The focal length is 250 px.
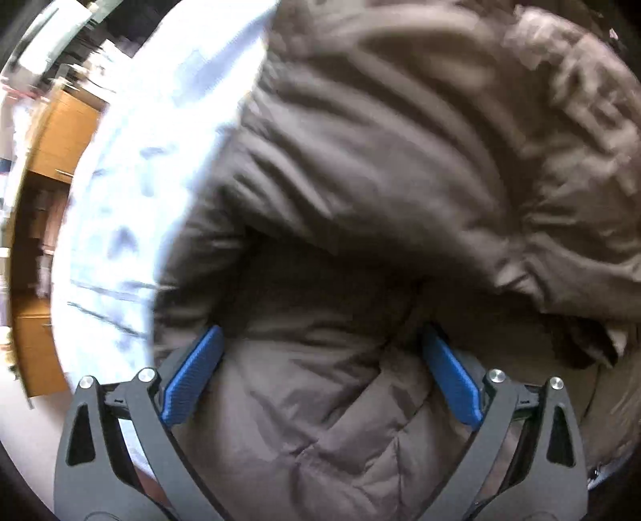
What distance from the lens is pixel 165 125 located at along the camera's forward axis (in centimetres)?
13.7

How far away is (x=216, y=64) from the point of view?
0.134m

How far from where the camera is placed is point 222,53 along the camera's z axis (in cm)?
13.4

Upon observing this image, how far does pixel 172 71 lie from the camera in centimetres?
14.2

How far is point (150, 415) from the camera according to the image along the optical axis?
4.8 cm

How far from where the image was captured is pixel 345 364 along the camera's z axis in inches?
4.39
